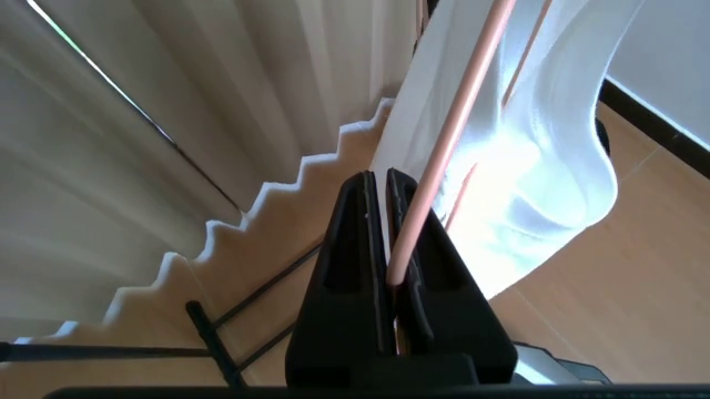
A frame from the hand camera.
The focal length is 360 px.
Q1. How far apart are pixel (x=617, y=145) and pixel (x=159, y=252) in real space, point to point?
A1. I get 170.2 centimeters.

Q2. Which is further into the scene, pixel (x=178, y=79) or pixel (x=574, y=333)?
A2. pixel (x=574, y=333)

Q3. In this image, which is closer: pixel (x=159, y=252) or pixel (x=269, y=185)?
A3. Going with pixel (x=159, y=252).

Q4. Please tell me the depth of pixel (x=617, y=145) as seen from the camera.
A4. About 136.9 centimeters from the camera.

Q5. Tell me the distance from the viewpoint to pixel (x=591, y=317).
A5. Around 112.5 centimeters.

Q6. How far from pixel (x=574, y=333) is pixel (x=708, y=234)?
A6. Close to 59.2 centimeters.

